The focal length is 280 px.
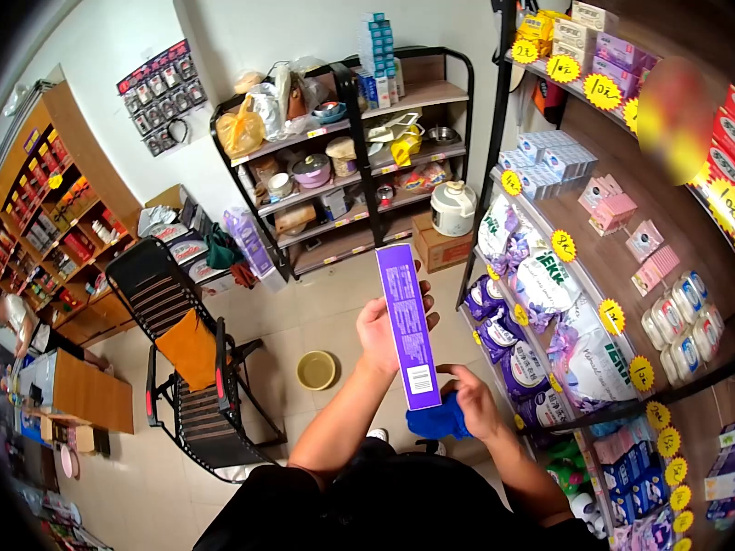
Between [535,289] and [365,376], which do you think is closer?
[365,376]

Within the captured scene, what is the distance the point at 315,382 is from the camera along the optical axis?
5.155 ft

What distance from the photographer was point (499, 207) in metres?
0.986

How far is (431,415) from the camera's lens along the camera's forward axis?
0.362 m

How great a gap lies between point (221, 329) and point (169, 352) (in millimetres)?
371

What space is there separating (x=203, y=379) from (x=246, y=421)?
1.536 ft

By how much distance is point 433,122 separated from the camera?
1.583 meters

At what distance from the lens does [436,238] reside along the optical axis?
1774 mm

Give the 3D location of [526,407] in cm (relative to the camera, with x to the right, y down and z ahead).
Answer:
(82.6, 70.5, 119.7)

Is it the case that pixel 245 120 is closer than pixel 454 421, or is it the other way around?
pixel 454 421

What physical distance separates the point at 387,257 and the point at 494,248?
798 mm

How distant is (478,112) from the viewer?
134.3 centimetres

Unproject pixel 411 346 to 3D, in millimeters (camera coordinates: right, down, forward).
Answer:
(56, 92, 354)

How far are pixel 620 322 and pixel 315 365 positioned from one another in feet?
5.107

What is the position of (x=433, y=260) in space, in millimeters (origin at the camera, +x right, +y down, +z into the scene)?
(436, -97, 1822)

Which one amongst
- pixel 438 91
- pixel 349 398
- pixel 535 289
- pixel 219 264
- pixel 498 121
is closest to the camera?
pixel 349 398

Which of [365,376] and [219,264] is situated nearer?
[365,376]

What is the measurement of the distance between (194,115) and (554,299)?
6.082 feet

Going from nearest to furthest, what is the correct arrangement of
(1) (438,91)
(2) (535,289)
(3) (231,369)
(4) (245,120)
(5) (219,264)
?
(2) (535,289) → (4) (245,120) → (3) (231,369) → (1) (438,91) → (5) (219,264)

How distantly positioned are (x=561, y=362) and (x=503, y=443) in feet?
2.063

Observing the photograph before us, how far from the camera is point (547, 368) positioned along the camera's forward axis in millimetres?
853

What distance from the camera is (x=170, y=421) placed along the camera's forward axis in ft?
3.796

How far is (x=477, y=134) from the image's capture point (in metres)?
1.481
